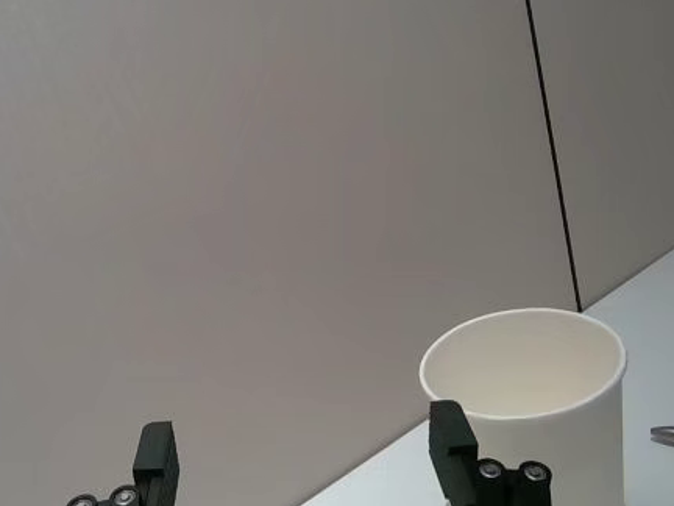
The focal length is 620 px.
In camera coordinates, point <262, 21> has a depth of 332 millimetres.
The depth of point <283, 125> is 348 millimetres.
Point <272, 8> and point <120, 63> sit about 92 millimetres from each other.
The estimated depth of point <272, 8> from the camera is 334 millimetres.
